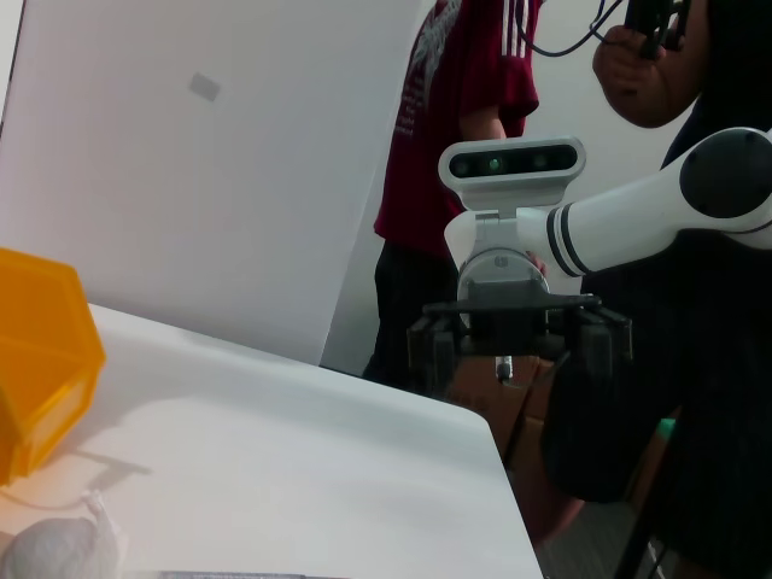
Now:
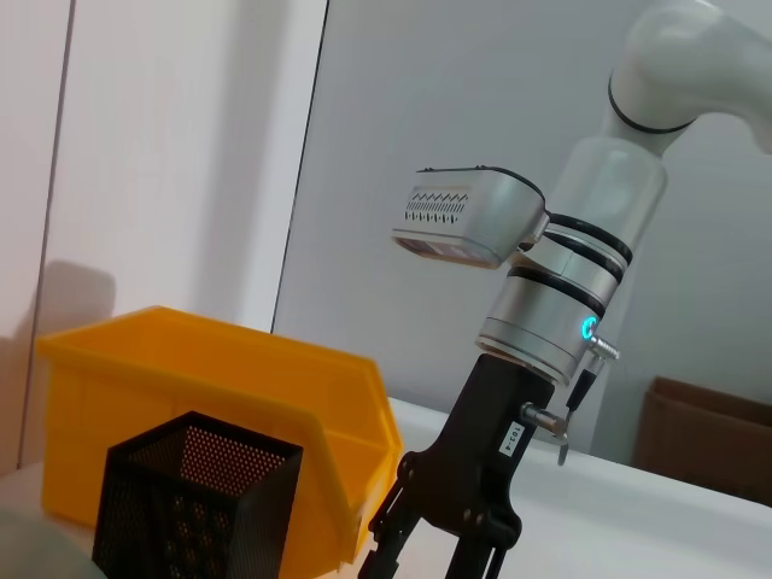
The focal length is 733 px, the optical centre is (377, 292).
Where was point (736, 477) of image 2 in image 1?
[469, 389]
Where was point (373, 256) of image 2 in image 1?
[101, 158]
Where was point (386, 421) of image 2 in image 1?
[86, 331]
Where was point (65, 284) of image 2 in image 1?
out of view
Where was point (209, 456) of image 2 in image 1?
out of view
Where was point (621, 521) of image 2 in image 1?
[333, 426]
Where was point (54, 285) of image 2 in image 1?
out of view
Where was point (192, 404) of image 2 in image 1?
out of view
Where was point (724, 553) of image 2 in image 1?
[420, 451]
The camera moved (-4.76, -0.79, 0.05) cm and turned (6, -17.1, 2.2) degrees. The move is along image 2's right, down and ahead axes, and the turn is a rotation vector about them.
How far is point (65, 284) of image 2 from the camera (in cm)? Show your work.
In image 1: out of view, so can't triangulate
Depth by eye: about 53.5 cm
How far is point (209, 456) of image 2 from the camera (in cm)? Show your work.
In image 1: out of view, so can't triangulate
Depth by eye: about 41.4 cm
